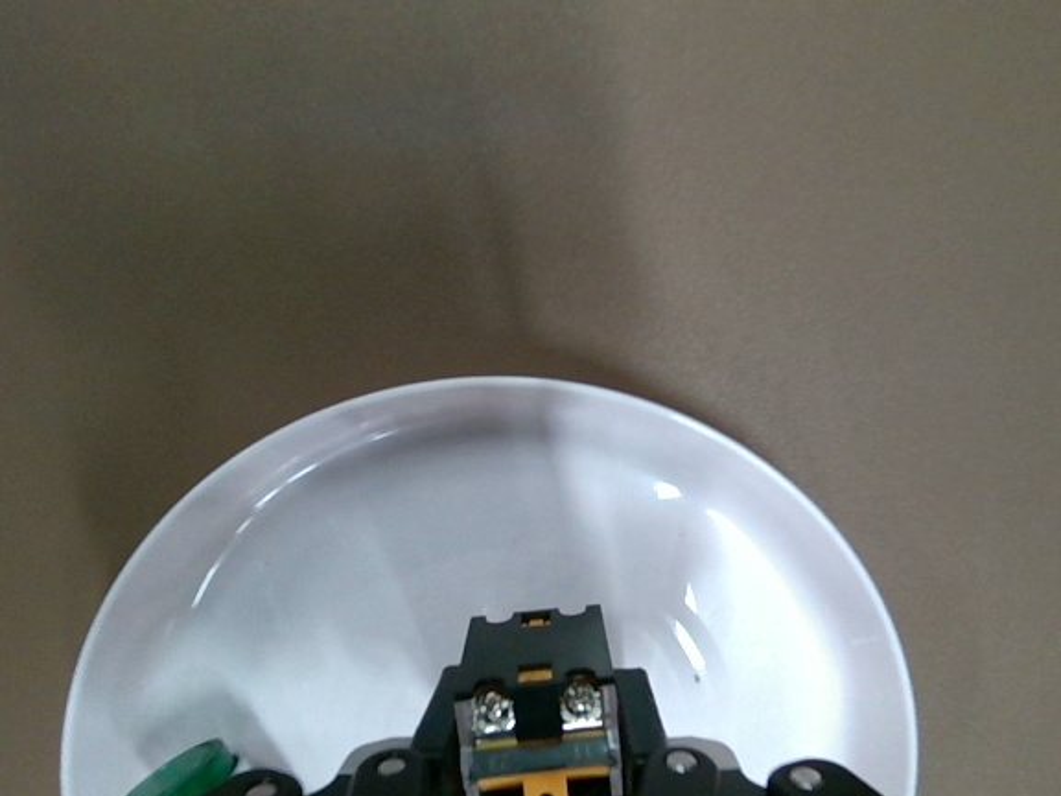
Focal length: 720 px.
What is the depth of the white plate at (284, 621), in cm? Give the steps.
Real size ≈ 16.2 cm
Edge pixels: (89, 634), (870, 582)
Size in pixels = sqrt((870 - 89)^2 + (634 - 582)^2) = 783 px
Depth = focal length * real size / size in pixels = 720 * 16.2 / 783 = 14.9 cm
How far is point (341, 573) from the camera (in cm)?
15.8
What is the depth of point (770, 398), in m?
0.16
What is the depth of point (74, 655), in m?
0.16
